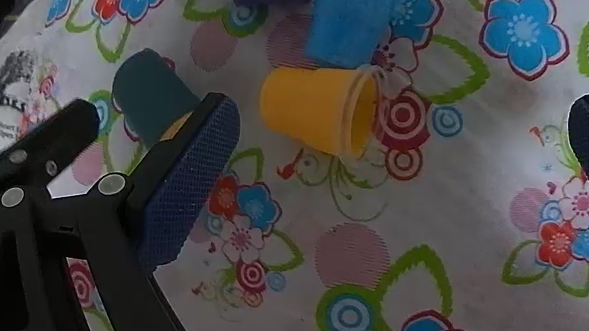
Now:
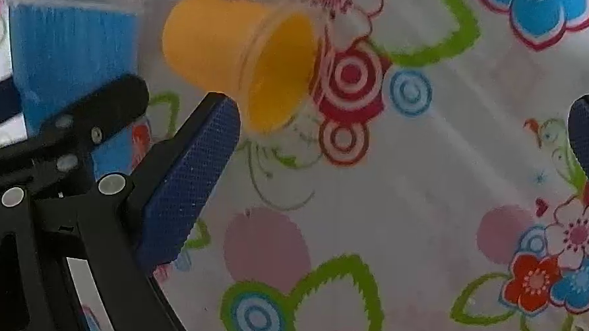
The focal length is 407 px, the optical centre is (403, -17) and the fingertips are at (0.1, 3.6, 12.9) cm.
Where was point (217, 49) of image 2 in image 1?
[318, 103]
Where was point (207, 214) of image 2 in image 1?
[298, 238]
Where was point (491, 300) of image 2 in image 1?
[529, 262]
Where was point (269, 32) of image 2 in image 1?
[357, 87]
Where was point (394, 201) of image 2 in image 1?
[447, 199]
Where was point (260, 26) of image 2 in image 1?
[352, 83]
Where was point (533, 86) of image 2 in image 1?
[531, 104]
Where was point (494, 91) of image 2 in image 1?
[505, 112]
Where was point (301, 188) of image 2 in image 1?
[376, 202]
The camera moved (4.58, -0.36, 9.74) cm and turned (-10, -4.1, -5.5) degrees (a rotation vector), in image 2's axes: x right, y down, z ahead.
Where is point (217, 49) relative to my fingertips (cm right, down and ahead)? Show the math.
Match in image 1: (318, 103)
Lens distortion: too large to triangulate
Depth: about 17.9 cm
Right of the camera: about -8.9 cm
Down from the camera: about 3.2 cm
Offset = (right, down, depth) - fingertips = (-8.9, 3.2, 17.9) - (0.1, 3.6, 12.9) = (-9.0, -0.4, 5.0) cm
Between the fingers? no
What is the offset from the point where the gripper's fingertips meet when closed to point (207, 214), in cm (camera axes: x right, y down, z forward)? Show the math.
Match in image 1: (298, 238)
Lens distortion: too large to triangulate
Depth: about 20.6 cm
Right of the camera: about -12.4 cm
Down from the camera: about 14.7 cm
Offset = (right, down, depth) - fingertips = (-12.4, 14.7, 20.6) - (0.1, 3.6, 12.9) = (-12.5, 11.1, 7.7) cm
Between the fingers? no
